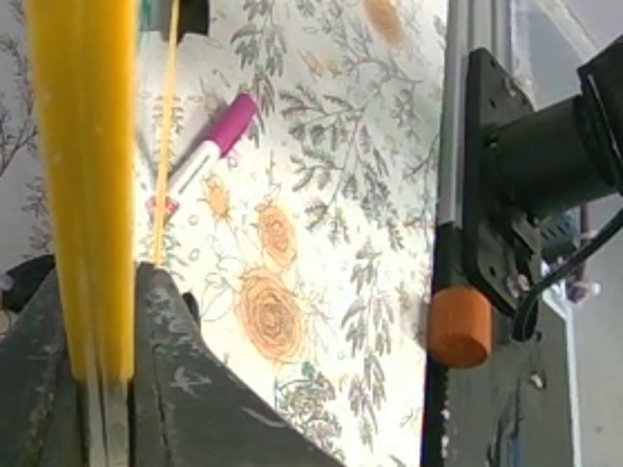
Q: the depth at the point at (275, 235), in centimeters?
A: I'd estimate 43.4 cm.
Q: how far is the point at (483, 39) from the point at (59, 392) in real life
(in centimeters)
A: I'd say 65.5 cm.
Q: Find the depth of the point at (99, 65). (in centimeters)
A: Approximately 6.5 cm.
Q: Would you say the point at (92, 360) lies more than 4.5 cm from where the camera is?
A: Yes.
